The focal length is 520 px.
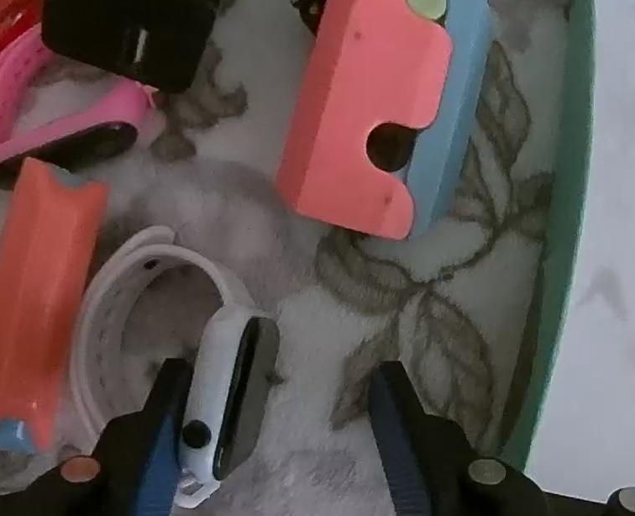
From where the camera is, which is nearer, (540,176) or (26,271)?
(26,271)

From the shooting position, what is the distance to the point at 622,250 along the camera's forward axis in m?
0.129

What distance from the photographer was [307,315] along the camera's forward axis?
0.131 m

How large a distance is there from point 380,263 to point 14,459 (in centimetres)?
12.0

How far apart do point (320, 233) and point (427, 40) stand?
55 millimetres

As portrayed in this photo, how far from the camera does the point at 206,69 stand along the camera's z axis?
14.1cm

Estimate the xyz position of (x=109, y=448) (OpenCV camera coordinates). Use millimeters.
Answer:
(-35, 33, 80)

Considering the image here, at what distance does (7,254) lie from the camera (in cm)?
9.9

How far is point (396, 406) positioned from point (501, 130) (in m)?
0.084

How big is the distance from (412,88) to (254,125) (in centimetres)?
4.7

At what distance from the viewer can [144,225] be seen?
13.5cm

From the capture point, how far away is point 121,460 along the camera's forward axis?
0.254 ft

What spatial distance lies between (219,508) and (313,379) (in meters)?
0.044

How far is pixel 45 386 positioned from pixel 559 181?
0.452ft

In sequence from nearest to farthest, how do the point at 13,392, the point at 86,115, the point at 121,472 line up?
the point at 121,472, the point at 13,392, the point at 86,115

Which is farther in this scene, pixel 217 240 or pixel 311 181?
pixel 217 240

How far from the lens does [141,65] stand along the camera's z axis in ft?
0.380

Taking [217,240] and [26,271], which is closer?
[26,271]

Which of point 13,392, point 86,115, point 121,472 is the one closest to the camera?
point 121,472

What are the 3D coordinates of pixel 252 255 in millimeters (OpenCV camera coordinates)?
(-17, 0, 133)

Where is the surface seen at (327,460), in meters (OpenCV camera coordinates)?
(0.003, 0.052, 0.126)

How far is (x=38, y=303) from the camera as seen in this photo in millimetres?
100

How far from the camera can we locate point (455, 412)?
0.127 m
